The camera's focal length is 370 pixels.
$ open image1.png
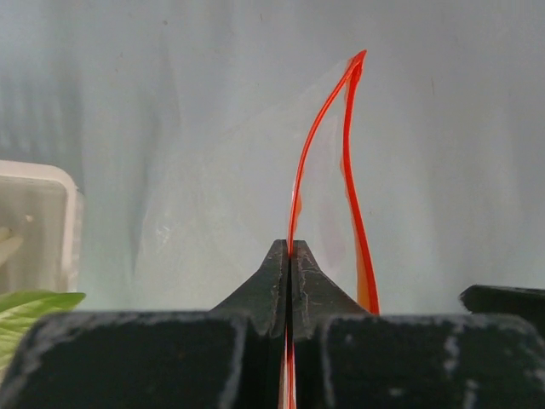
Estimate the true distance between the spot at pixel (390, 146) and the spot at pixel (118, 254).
Best guess: 33.4cm.
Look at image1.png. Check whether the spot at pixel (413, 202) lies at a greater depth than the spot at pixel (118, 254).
yes
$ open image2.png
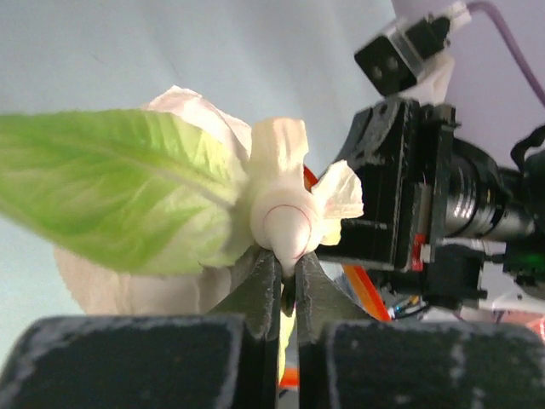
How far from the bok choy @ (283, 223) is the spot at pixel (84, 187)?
Around 6.3cm, point to point.
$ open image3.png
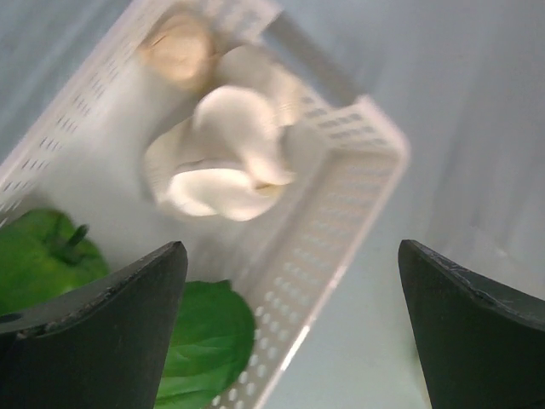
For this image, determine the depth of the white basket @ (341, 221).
Depth: 29.7cm.
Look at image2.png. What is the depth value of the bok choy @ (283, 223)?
Approximately 11.9cm.
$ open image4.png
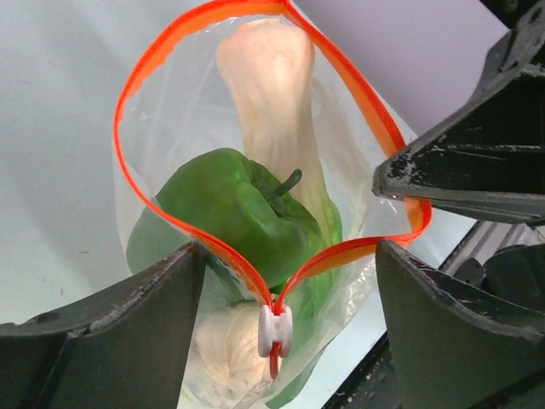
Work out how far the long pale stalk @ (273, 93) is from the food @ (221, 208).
Close to 6.3cm.
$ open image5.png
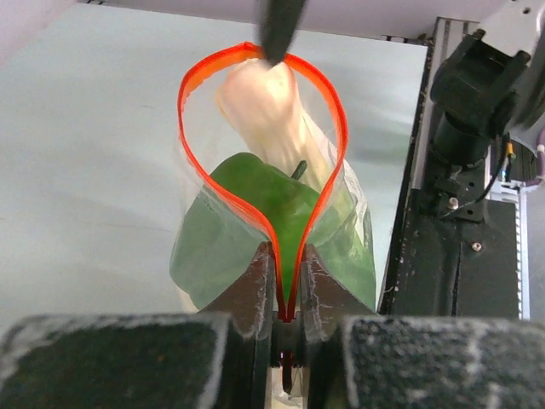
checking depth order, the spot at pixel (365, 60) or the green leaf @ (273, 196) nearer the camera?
Should be the green leaf @ (273, 196).
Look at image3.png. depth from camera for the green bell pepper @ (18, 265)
20.7cm.
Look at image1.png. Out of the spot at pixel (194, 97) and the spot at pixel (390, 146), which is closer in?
The spot at pixel (194, 97) is the nearer one.
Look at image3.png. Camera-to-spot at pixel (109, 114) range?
Depth: 27.5cm.
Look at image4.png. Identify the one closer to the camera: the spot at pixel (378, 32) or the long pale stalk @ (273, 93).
The long pale stalk @ (273, 93) is closer to the camera.
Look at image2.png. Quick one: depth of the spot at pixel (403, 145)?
Around 20.7cm.
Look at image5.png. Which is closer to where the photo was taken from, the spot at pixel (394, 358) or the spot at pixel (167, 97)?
That would be the spot at pixel (394, 358).
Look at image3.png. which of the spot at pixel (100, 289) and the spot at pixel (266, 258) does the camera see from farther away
The spot at pixel (266, 258).
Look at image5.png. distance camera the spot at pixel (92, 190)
I'd say 48.7cm.
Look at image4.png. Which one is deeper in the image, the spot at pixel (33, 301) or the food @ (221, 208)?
The spot at pixel (33, 301) is further.
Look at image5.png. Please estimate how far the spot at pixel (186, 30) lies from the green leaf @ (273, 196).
About 60.9cm apart.
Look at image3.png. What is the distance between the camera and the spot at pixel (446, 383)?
I'd say 10.1cm.
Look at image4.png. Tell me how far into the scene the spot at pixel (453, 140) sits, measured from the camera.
The depth is 15.6cm.
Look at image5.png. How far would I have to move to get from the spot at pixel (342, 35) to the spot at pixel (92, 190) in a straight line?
My estimate is 46.6cm.
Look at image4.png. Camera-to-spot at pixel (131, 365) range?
8.1cm.
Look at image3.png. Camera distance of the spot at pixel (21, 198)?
I'd say 24.4cm.
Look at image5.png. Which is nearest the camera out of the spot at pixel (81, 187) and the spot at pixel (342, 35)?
The nearer one is the spot at pixel (81, 187).
